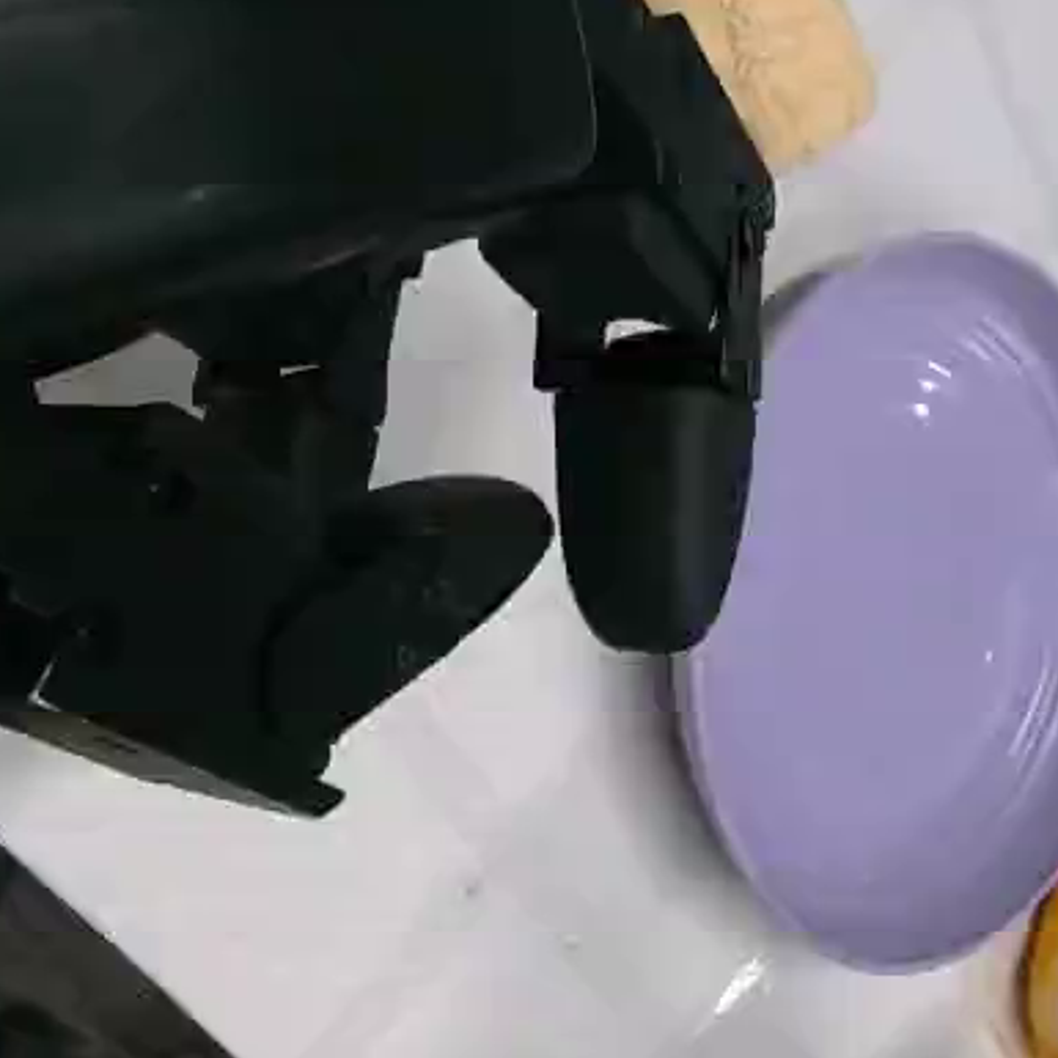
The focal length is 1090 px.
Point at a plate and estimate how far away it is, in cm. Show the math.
Position in the image: (913, 682)
Edge pixels: (835, 955), (1026, 263)
Size in the image = √((1026 - 835)² + (955 - 263)²) = 718 px
Real size ≈ 20.3 cm
Distance from the camera = focal length · real size / size in the image = 1090 · 20.3 / 718 = 30.8 cm
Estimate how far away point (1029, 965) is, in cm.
36.2
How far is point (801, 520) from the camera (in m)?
0.292
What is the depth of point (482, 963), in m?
0.241
